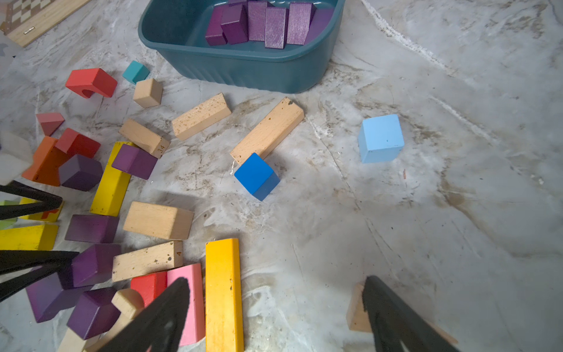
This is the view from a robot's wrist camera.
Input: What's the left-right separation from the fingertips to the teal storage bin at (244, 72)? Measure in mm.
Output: Left: 39 mm.
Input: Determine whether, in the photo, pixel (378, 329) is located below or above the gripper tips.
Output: Below.
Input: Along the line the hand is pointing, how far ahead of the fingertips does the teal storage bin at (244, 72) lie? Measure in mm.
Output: 178 mm.
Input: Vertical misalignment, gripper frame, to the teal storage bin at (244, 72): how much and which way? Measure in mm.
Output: Up: 85 mm.
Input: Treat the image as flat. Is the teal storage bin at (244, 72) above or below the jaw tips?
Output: Above.
